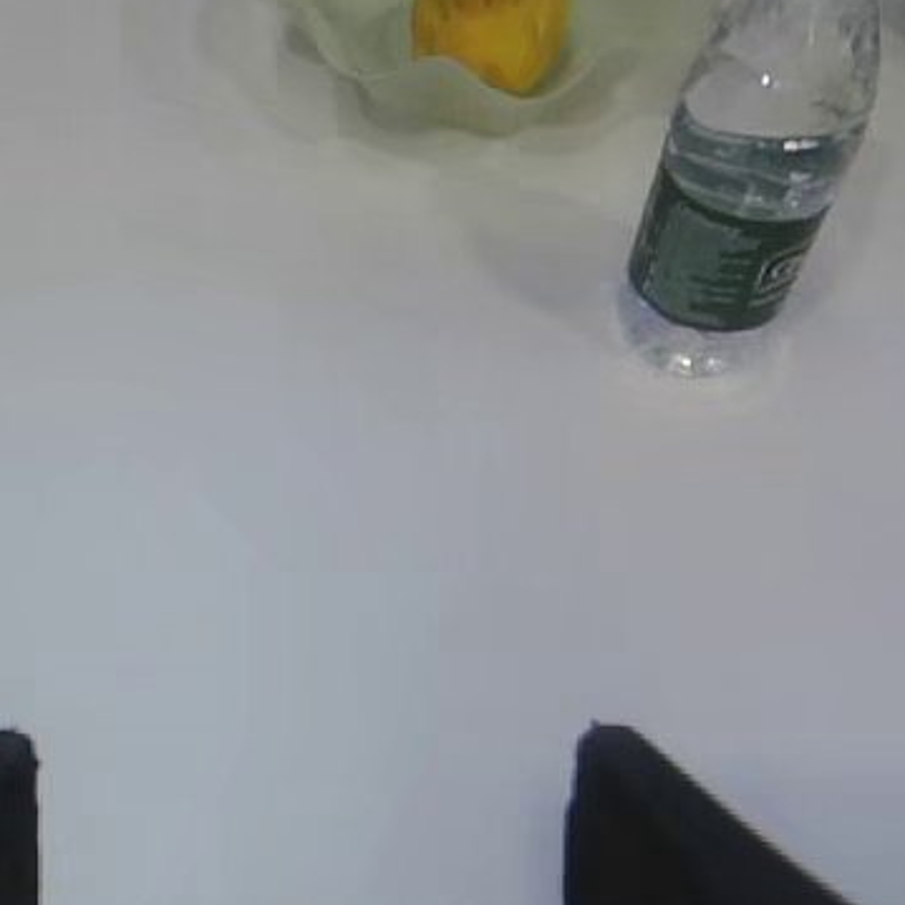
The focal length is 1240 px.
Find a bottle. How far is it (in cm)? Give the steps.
Position in the image: (777, 92)
Edge pixels: (673, 115), (845, 172)
Size in the image = √((845 - 673)² + (172 - 115)²) = 181 px
Actual size ≈ 5.5 cm
Distance = focal length · actual size / size in the image = 1240 · 5.5 / 181 = 37.7 cm
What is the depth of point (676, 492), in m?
0.431
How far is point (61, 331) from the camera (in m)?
0.475
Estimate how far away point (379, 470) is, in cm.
43.7
